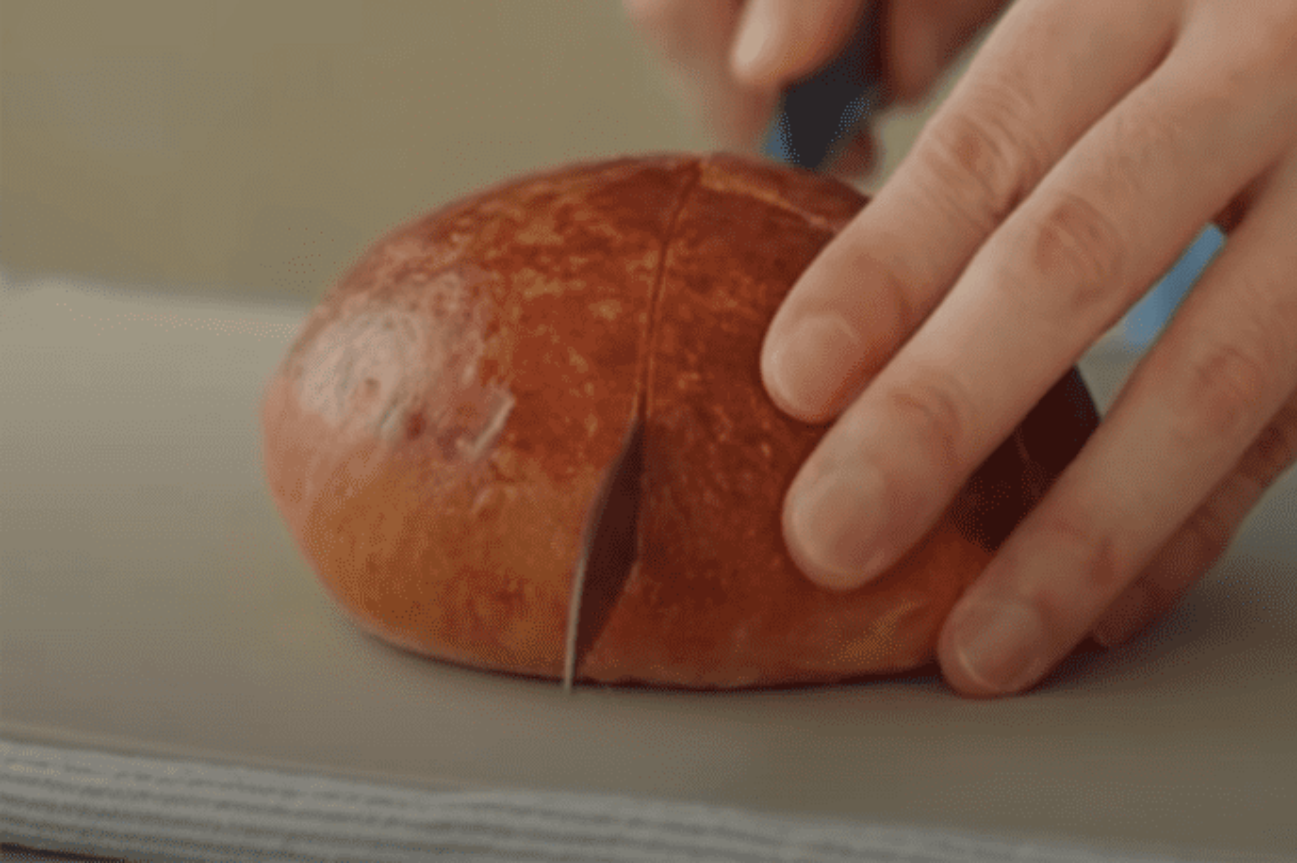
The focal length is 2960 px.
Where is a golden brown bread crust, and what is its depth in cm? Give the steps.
Position in the image: (545, 400)
Edges: (279, 372), (1020, 513)
Span in pixels = sqrt((1020 - 279)^2 + (513 - 372)^2) = 754 px
Physical span ≈ 11.5 cm
Distance from the camera = focal length * physical span / span in pixels = 2960 * 11.5 / 754 = 45.1 cm
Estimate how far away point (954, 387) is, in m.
0.449
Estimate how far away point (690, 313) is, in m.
0.453
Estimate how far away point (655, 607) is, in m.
0.438
